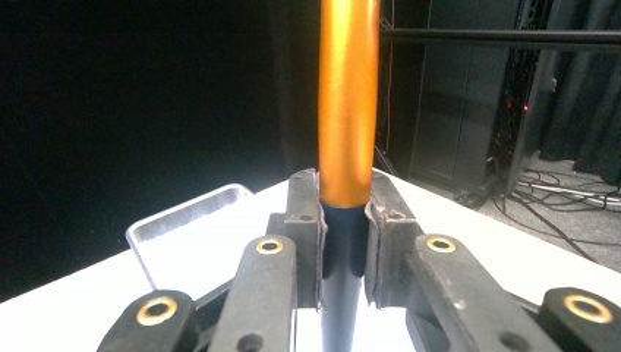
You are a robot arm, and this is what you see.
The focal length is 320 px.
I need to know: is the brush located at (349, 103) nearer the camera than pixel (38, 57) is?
yep
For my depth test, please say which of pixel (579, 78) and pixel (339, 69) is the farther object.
It's pixel (579, 78).
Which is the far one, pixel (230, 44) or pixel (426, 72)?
Pixel (426, 72) is more distant.
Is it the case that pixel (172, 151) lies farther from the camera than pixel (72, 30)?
yep
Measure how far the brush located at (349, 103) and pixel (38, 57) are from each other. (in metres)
roughly 0.909 metres
